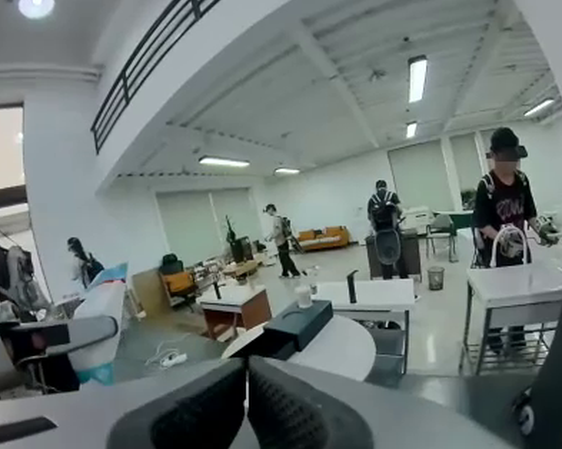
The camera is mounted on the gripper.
The point at x=219, y=79 sits two hundred twenty-two centimetres from the camera.
Seen from the camera, of the point at x=220, y=232 and the point at x=135, y=269 the further one is the point at x=220, y=232.
The point at x=313, y=75 has a depth from the camera of two hundred sixty-two centimetres.
The straight-line distance between the point at x=239, y=262 and the point at x=313, y=75 is four hundred ninety-eight centimetres.
Judging by eye, the point at x=378, y=126 is five hundred five centimetres from the camera.
The distance between the lens and the point at x=259, y=190 is seven hundred thirty-five centimetres.
Judging by eye, the point at x=239, y=262 is six hundred nineteen centimetres from the camera.
